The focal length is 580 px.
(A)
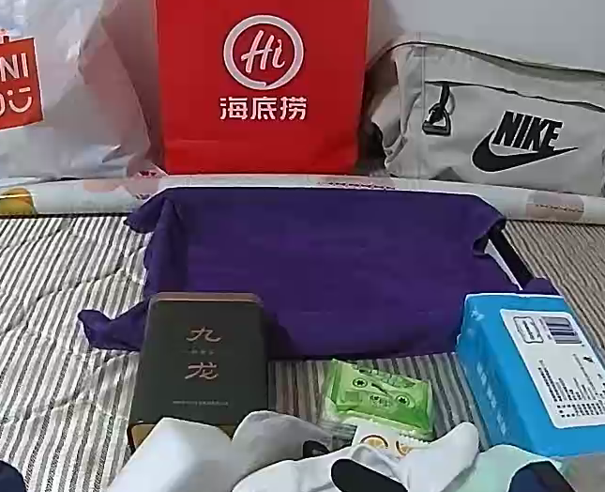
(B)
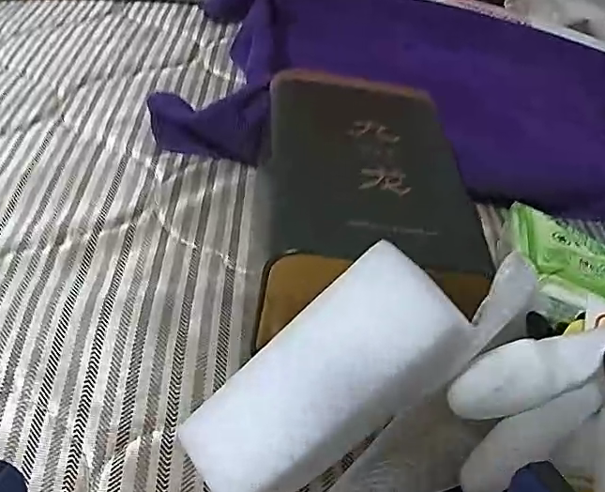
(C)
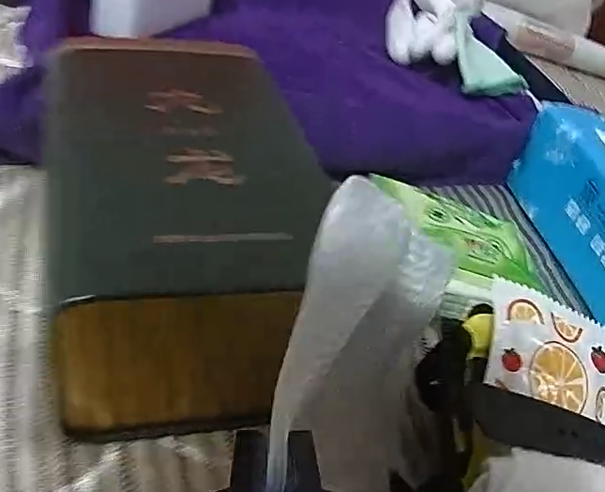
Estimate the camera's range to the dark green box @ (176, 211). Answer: The depth is 12.9 centimeters.
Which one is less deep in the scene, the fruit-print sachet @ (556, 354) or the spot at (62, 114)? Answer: Closer: the spot at (62, 114)
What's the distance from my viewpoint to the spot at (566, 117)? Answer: Depth: 26.7 centimeters.
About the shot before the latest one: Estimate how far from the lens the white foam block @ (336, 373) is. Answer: Somewhere near 13.8 centimeters.
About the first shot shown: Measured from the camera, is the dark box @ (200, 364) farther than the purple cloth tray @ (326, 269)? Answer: No.
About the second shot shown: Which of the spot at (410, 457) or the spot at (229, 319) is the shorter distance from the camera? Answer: Pretty sure it's the spot at (410, 457).
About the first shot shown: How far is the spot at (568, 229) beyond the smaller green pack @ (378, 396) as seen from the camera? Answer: It's 29.3 centimeters farther away.
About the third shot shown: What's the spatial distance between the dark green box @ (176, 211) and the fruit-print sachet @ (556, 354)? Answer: Looks like 12.6 centimeters.
